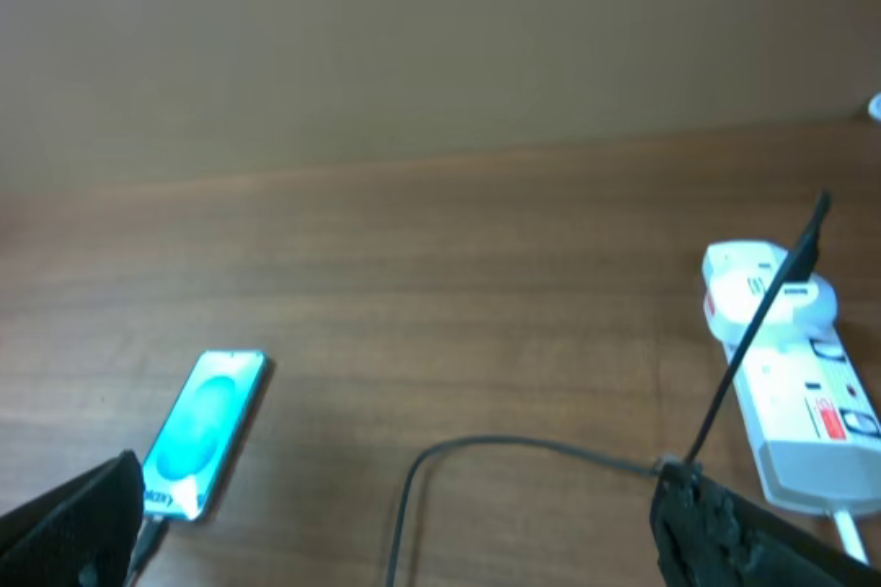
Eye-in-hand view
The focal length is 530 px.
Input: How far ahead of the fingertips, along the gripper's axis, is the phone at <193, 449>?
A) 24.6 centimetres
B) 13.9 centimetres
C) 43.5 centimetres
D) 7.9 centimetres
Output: A
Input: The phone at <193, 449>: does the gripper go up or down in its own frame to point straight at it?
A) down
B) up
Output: A
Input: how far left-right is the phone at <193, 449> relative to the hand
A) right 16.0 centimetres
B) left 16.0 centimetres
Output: B
